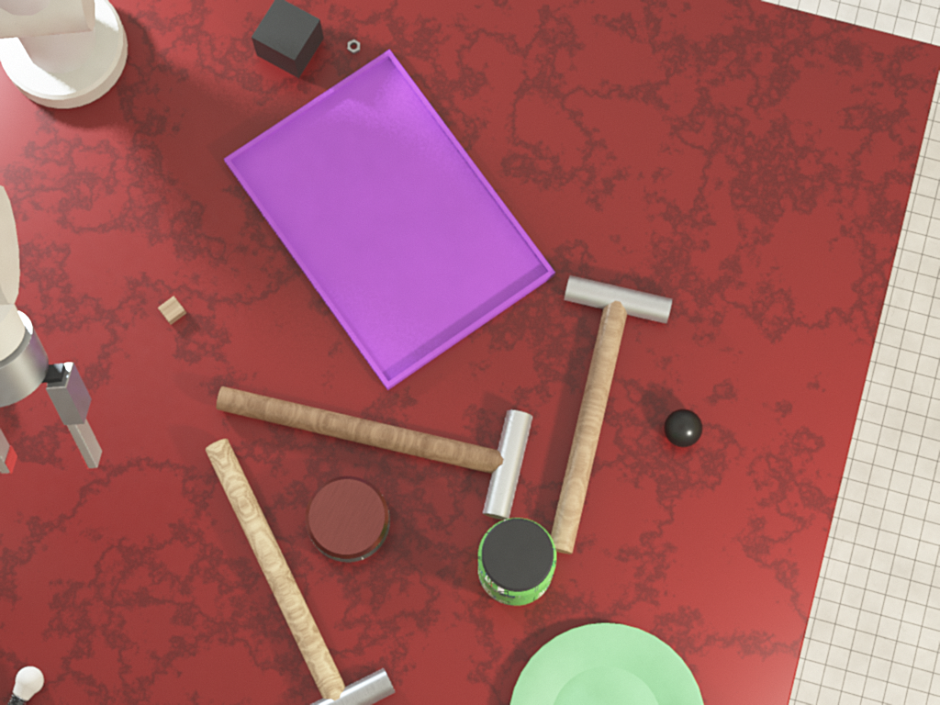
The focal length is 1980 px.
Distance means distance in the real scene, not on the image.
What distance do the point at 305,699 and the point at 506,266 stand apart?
1.628 feet

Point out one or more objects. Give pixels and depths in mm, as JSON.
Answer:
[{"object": "can", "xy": [347, 519], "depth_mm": 2009}, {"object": "block", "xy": [172, 310], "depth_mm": 2082}]

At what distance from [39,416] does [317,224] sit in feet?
1.16

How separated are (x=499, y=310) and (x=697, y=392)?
0.22 meters

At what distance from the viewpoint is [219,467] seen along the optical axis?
203.3 centimetres

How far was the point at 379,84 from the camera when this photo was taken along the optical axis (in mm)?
2148

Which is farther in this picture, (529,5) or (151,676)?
(529,5)

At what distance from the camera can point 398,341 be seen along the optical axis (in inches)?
82.02

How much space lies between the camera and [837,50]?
215.9 centimetres

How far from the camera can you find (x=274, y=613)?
202.2 centimetres

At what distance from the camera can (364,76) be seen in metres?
2.15

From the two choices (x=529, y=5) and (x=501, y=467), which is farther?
(x=529, y=5)

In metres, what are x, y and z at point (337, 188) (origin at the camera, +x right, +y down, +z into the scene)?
(-0.142, -0.175, 2.122)

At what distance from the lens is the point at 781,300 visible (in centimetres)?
209.5

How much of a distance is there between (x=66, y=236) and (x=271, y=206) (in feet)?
0.72

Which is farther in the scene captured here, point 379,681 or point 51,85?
point 51,85

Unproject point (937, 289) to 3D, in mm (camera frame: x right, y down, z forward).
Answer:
(653, -88, 2766)

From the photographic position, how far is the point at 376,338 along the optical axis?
208.4 cm
